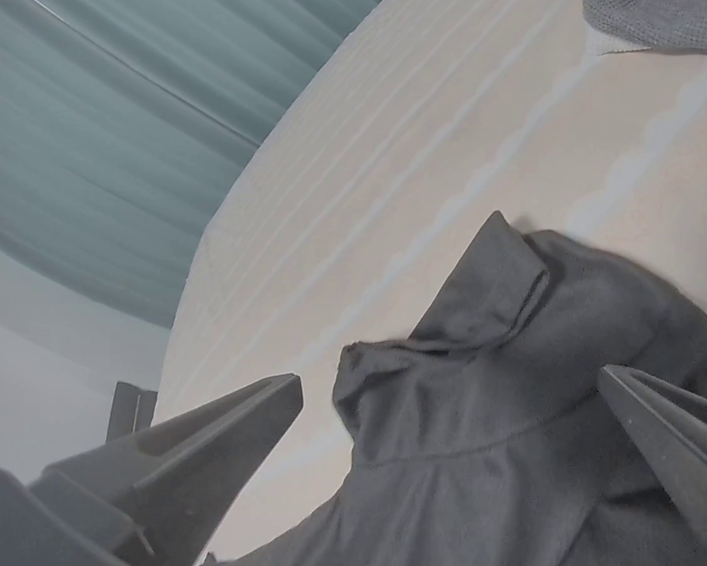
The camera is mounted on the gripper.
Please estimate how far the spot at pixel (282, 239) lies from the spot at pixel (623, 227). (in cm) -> 40.7 cm
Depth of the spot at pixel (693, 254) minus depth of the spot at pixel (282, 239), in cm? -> -37.3 cm
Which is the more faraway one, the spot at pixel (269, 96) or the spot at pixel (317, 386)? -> The spot at pixel (269, 96)
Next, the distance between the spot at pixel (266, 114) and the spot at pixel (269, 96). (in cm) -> 8.5 cm
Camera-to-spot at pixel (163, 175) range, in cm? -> 144.6 cm
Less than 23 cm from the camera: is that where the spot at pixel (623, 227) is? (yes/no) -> Yes
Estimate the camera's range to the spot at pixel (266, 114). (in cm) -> 127.9 cm
